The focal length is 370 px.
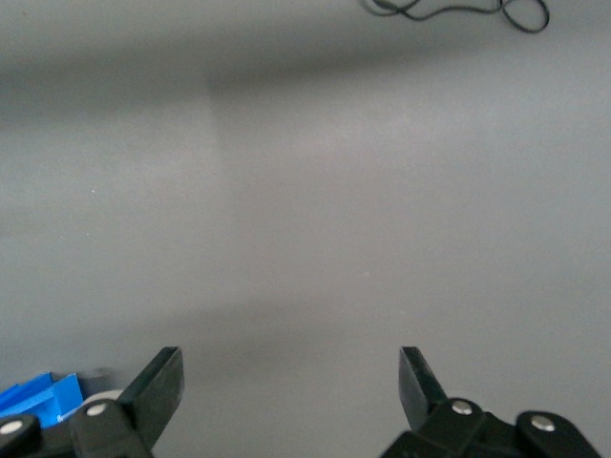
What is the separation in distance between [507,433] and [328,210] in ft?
1.617

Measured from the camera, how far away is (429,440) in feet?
0.285

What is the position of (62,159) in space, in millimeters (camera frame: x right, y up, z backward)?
(-388, 112, -578)

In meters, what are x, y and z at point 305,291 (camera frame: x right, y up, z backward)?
(-0.003, -0.099, -0.600)

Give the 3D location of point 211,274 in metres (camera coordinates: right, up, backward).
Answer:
(-0.156, -0.071, -0.598)

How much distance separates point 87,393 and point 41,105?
1.568ft

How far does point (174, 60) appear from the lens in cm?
55.9

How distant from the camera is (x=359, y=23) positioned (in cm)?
55.1

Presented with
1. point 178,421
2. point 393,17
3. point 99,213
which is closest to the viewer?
point 393,17

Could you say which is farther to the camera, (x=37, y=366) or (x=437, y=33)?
(x=37, y=366)

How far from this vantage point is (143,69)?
0.561m

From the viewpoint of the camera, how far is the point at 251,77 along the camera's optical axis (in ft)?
1.842

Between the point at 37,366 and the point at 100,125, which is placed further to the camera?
the point at 37,366

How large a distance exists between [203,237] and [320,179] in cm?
20.7

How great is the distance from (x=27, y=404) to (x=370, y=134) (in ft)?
2.068

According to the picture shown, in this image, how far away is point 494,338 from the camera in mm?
607

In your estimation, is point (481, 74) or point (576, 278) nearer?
point (481, 74)

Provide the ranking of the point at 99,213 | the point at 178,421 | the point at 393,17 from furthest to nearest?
the point at 178,421, the point at 99,213, the point at 393,17

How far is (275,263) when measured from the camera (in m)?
0.595

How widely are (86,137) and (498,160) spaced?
2.120 feet

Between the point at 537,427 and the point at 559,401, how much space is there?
0.685m

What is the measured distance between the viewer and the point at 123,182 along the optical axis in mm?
582

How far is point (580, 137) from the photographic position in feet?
1.864
